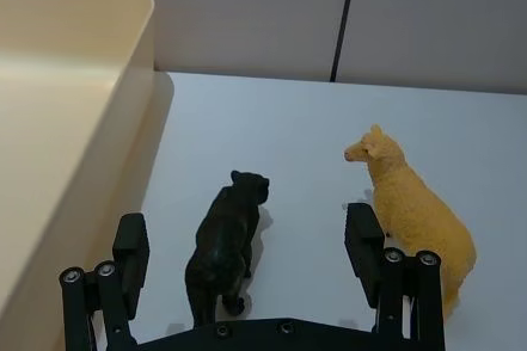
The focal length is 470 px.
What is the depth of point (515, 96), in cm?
41.7
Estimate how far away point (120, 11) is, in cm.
37.1
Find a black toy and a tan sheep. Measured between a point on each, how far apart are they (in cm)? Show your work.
Black toy: at (219, 265), depth ~ 20.7 cm
Tan sheep: at (412, 215), depth ~ 22.6 cm
Difference in the image plane ~ 9.4 cm
Depth difference = 22.6 - 20.7 = 1.9 cm
Straight-line distance = sqrt(difference in the image plane**2 + depth difference**2) = sqrt(9.4**2 + 1.9**2) = 9.6 cm
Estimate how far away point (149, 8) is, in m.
0.345
